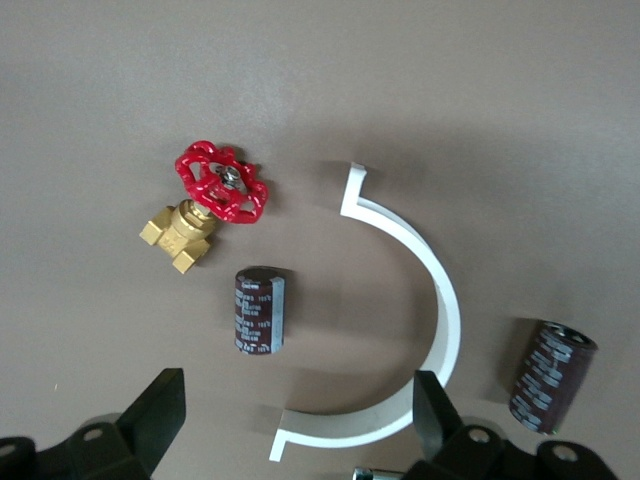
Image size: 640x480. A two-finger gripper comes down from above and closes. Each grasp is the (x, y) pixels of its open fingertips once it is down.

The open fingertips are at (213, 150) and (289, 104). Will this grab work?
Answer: No

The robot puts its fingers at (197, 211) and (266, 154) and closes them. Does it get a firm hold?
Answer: Yes

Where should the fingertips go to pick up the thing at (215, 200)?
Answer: [[156, 146], [301, 218]]

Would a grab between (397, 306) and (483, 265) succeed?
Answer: Yes

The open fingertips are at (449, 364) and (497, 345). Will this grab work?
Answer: No

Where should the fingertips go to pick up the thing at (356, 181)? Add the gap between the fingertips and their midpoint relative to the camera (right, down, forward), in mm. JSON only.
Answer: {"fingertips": [[403, 269], [452, 247]], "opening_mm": 32, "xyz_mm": [62, 8, 229]}

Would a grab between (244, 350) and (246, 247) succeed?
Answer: Yes

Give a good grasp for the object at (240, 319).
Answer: [[224, 301], [303, 304]]

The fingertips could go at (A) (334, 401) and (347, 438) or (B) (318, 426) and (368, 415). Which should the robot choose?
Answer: A

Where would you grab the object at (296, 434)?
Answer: [[344, 387], [377, 447]]

